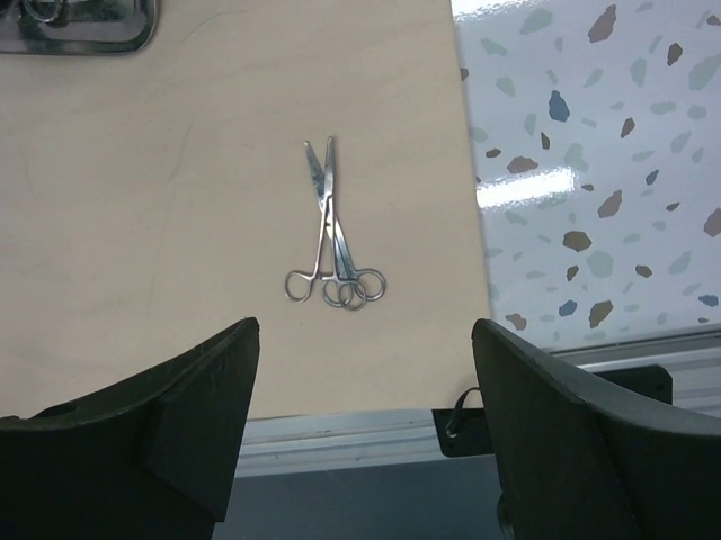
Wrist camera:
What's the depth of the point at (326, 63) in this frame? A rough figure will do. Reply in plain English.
It's about 31 cm away.

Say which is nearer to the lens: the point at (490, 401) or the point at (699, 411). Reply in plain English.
Looks like the point at (490, 401).

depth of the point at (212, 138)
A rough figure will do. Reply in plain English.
Looks like 34 cm.

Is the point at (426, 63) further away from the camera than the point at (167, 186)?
no

